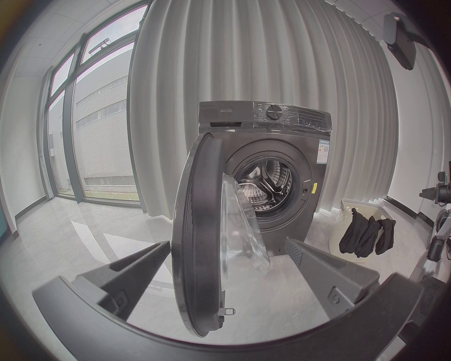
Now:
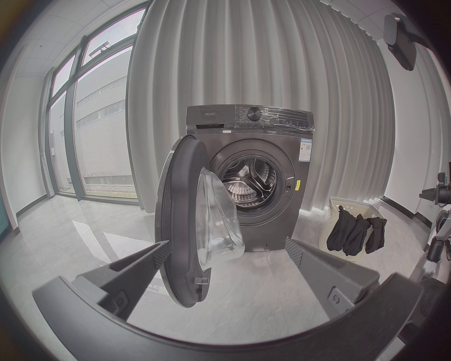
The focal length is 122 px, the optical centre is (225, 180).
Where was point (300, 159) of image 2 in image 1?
[318, 161]
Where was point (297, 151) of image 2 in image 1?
[315, 153]
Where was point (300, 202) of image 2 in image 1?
[315, 206]
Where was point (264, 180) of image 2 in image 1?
[275, 182]
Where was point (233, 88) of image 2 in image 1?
[242, 86]
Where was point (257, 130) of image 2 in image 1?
[276, 130]
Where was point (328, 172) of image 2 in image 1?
[336, 173]
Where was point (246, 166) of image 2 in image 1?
[257, 168]
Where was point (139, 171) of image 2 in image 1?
[141, 173]
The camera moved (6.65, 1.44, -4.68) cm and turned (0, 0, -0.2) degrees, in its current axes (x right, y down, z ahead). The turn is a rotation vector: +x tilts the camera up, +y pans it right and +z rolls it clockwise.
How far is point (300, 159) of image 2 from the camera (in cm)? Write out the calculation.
In image 1: (318, 161)
Lens distortion: too large to triangulate
Depth ≈ 51.4 cm
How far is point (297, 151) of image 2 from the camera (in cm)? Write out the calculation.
In image 1: (315, 153)
Lens distortion: too large to triangulate
Depth ≈ 50.4 cm
